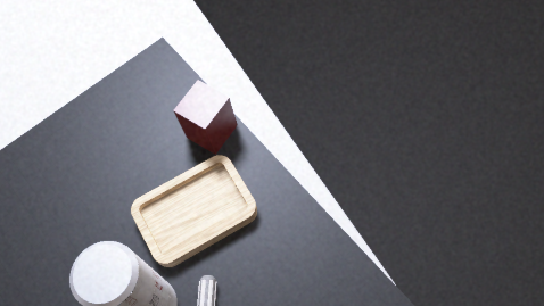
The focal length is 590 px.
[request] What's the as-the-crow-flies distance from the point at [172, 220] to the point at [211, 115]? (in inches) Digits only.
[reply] 4.4
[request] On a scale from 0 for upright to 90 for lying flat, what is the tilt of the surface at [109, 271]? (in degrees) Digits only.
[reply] 90
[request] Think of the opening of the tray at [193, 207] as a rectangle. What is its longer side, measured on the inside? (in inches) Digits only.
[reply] 3.8
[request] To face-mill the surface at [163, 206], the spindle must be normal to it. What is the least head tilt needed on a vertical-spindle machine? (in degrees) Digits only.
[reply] 0
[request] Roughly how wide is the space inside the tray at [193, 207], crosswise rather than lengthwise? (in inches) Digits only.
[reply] 2.4
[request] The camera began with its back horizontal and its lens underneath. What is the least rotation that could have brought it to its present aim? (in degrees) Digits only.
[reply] 25
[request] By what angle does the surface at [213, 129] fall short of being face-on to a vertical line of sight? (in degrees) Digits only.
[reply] 89
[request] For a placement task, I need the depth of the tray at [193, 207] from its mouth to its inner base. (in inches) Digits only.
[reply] 0.3
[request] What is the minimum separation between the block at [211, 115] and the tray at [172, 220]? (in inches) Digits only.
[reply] 0.4
